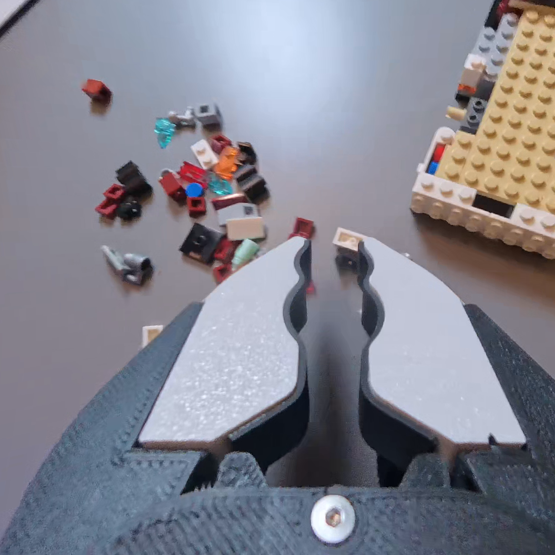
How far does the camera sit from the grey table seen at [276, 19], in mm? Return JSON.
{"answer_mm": 208}
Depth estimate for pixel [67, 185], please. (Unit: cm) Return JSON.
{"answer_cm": 21.0}
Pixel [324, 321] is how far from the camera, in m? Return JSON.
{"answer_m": 0.159}
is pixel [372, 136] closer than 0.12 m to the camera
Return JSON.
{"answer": false}
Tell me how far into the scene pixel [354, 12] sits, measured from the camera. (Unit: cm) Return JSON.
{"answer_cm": 19.7}
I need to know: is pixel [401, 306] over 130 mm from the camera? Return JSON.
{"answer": false}
